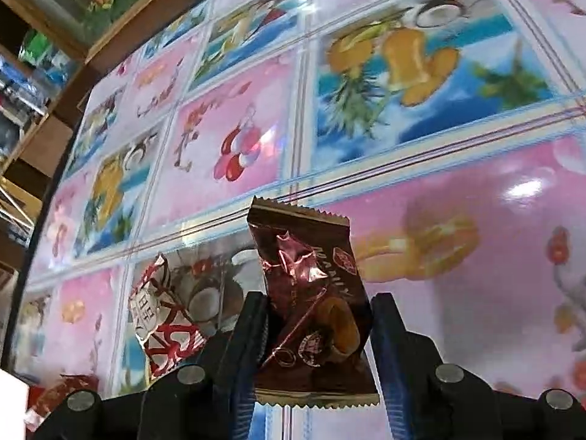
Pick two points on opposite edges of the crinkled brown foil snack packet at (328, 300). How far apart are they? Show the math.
Actual size ≈ 3.0 cm
Endpoints: (270, 304), (367, 299)
Size in pixels = √((367 − 270)² + (304 − 299)²) = 97 px
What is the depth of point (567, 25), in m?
0.15
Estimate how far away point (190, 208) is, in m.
0.24
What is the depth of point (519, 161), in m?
0.14
